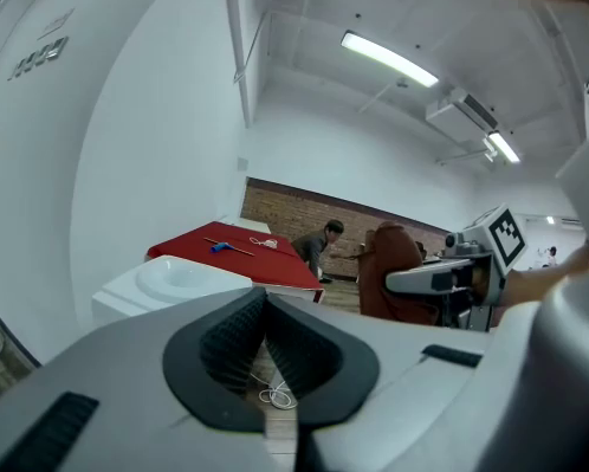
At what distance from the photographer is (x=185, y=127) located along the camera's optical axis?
0.63 meters

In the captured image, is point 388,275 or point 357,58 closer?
point 388,275

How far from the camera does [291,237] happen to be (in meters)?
2.87

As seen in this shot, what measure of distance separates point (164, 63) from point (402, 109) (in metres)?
3.35

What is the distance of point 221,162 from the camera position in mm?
1445

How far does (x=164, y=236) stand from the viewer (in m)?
0.73

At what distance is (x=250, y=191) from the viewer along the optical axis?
8.610 ft

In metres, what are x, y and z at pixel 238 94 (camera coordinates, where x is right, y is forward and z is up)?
(-0.485, 1.294, 1.320)

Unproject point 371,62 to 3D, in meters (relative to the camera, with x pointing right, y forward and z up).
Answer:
(1.105, 1.610, 2.139)

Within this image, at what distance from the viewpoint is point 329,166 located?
2662 millimetres

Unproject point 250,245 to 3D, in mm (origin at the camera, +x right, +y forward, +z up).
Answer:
(-297, 1188, -68)

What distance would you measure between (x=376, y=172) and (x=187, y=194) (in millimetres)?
2906

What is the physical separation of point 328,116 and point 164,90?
275.3cm

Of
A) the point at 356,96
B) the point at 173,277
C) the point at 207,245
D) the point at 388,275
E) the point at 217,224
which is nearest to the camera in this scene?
the point at 388,275

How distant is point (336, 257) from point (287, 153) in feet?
6.12

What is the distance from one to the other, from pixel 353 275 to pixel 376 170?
1817 mm

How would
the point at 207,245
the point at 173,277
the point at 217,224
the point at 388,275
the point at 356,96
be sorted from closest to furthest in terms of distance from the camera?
1. the point at 388,275
2. the point at 173,277
3. the point at 207,245
4. the point at 217,224
5. the point at 356,96

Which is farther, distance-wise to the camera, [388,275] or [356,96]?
[356,96]

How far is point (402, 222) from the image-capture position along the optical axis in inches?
124.71

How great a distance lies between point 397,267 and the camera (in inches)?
7.81

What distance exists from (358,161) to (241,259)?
8.642 feet

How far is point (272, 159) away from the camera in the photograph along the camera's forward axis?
2482mm

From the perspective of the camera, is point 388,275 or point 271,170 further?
point 271,170
